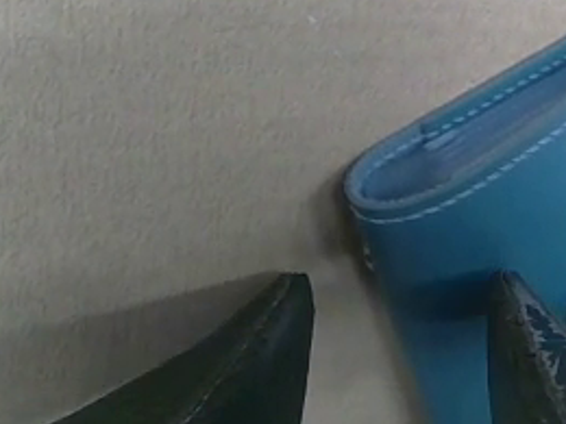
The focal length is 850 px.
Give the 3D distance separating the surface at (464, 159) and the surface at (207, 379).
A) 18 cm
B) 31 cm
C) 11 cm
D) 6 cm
D) 6 cm
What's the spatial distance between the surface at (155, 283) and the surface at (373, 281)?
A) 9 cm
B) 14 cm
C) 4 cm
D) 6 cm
C) 4 cm
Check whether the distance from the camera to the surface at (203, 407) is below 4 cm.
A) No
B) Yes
A) No
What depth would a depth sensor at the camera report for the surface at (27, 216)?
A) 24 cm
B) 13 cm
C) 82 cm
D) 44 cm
B) 13 cm
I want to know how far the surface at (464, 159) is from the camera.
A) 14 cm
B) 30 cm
A) 14 cm
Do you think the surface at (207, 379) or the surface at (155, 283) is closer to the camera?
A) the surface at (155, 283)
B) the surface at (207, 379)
B) the surface at (207, 379)
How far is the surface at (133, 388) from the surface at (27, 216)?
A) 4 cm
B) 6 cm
A) 4 cm
